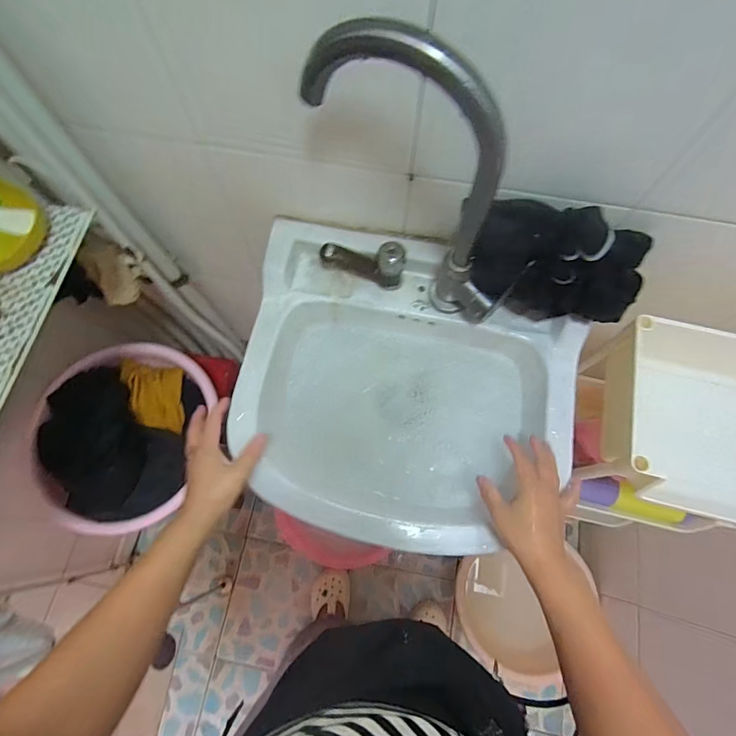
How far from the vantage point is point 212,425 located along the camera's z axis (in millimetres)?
499

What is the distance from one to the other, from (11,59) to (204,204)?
0.250 metres

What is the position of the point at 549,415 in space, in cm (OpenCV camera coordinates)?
(23.3, 6.1, 54.7)

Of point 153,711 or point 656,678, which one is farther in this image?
point 153,711

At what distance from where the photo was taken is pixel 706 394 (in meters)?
0.732

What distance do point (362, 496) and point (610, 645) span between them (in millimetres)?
298

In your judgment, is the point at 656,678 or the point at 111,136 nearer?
the point at 111,136

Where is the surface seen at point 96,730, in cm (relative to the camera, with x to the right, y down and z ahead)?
(-19.9, 26.5, 31.2)

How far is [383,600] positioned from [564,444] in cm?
92.0

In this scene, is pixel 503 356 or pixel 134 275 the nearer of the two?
pixel 503 356

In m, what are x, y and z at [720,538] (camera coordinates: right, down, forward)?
(0.637, 0.308, 0.767)

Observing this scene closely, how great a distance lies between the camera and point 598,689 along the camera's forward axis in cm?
32.8

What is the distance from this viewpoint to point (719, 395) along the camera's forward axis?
71.6 centimetres

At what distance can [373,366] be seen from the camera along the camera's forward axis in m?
0.619

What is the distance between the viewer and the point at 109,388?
0.781 metres

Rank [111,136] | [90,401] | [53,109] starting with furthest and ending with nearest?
[90,401], [111,136], [53,109]

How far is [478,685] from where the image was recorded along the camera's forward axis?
15.03 inches

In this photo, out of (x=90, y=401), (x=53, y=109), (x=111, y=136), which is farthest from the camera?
(x=90, y=401)

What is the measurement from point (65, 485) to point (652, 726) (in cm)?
87.7

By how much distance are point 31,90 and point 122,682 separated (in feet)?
1.907

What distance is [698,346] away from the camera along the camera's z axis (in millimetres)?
748

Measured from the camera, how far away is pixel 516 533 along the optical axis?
43.2 cm

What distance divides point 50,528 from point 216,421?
25.27 inches
